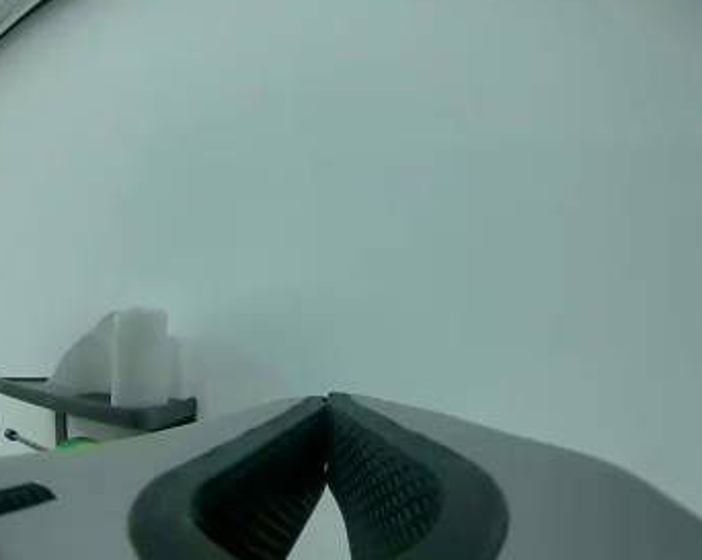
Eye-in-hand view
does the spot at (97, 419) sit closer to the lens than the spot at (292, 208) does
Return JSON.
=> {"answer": true}
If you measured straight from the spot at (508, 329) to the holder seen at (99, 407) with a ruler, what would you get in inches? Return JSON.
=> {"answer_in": 16.8}
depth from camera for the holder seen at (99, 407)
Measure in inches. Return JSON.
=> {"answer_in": 9.6}
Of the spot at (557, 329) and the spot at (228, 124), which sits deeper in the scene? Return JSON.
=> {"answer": "spot at (228, 124)"}
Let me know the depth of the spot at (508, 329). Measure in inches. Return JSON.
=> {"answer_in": 12.6}
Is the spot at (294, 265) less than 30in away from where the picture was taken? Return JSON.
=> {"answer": true}
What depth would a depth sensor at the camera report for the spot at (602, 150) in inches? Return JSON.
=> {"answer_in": 13.6}
